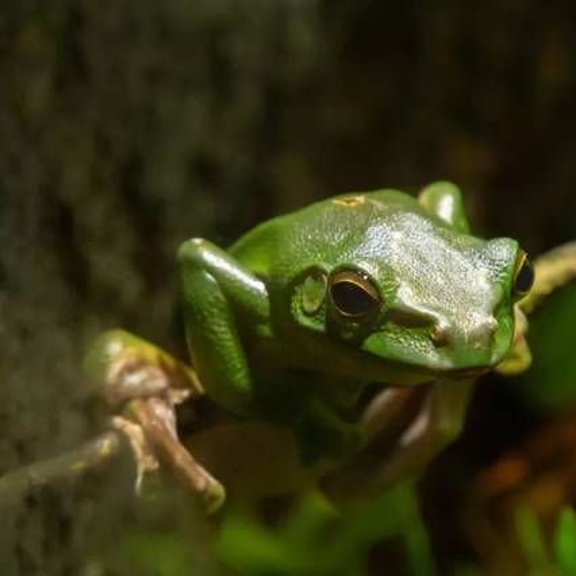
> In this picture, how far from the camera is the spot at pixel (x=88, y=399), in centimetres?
approx. 19.9 cm
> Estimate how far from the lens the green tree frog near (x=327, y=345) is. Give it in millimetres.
approx. 191 mm
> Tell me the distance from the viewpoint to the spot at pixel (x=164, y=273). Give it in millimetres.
approx. 244 mm
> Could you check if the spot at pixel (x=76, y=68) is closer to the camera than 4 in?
no
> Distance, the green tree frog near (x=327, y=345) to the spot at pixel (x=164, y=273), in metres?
approx. 0.059 m
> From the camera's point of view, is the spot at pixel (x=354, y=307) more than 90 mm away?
yes
